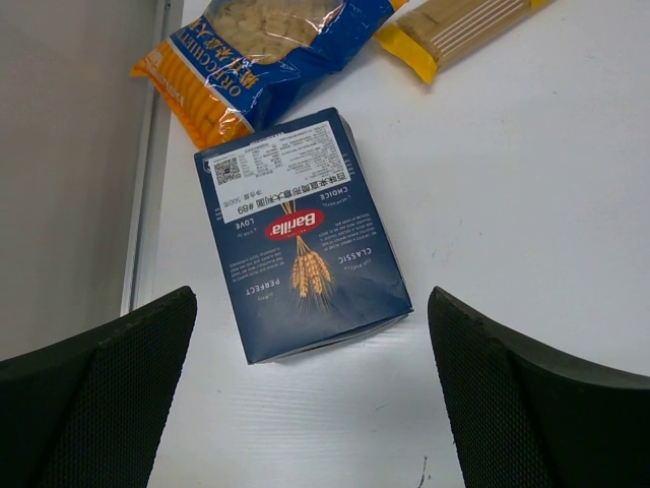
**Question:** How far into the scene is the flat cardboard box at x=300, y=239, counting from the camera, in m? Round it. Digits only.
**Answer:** 0.33

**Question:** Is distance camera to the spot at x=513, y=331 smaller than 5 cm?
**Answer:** No.

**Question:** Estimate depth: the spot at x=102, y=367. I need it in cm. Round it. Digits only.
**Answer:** 9

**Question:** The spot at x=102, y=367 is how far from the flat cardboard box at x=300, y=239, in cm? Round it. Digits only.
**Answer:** 24

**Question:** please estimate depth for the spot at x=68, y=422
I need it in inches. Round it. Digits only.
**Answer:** 3

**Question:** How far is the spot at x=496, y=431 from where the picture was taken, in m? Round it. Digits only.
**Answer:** 0.08

